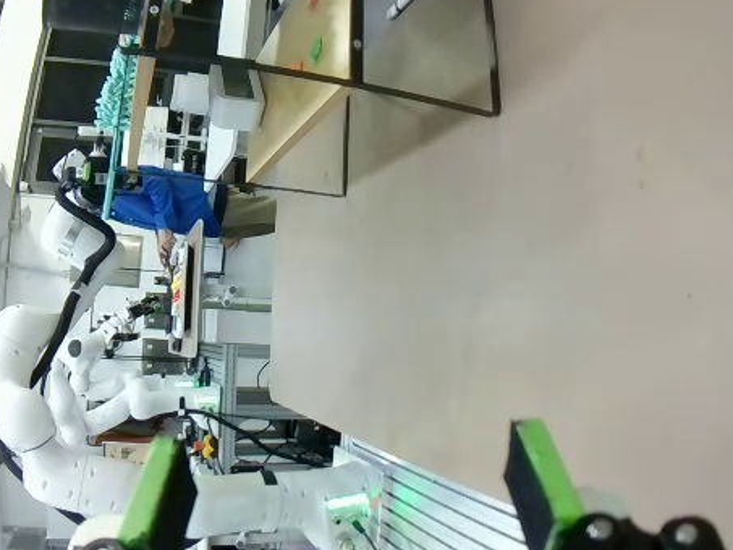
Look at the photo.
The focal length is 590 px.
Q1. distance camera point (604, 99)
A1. Depth: 41.8 centimetres.

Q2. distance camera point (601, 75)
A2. Depth: 42.0 centimetres.

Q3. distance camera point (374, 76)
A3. Depth: 83.0 centimetres.

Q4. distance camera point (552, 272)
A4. Depth: 47.3 centimetres.

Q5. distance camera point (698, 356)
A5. Depth: 33.1 centimetres.

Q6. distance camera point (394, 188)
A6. Depth: 75.7 centimetres.

